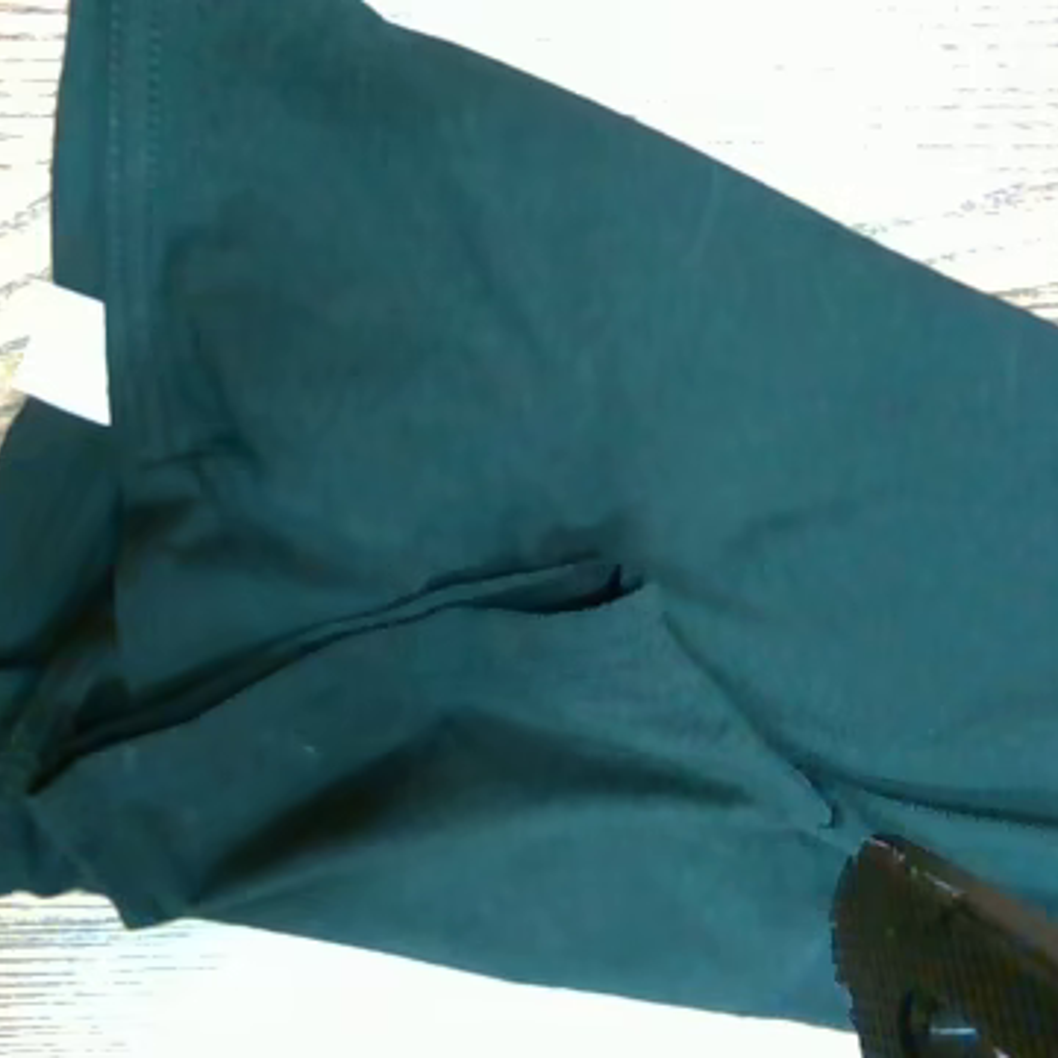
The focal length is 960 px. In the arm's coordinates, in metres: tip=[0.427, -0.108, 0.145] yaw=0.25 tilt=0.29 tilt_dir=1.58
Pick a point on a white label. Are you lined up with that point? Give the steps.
White label: at (66, 357)
Spot straight below the gripper: (346, 564)
Offset right in the picture ≈ -0.069 m
Offset up in the picture ≈ 0.051 m
Picture right, in the arm's axes = (cos(yaw), sin(yaw)) = (cos(0.25), sin(0.25)) = (0.969, 0.247)
Picture up, in the arm's axes = (-sin(yaw), cos(yaw)) = (-0.247, 0.969)
Move = offset right × picture right + offset up × picture up = -0.069 × (0.969, 0.247) + 0.051 × (-0.247, 0.969) = (-0.079, 0.032) m
Goal = tip + move = (0.427, -0.108) + (-0.079, 0.032) = (0.348, -0.076) m
Distance to move = √((-0.079)² + 0.032²) = 0.085 m
Lined up (within 0.02 m)? 0.085 ≥ 0.02, so no
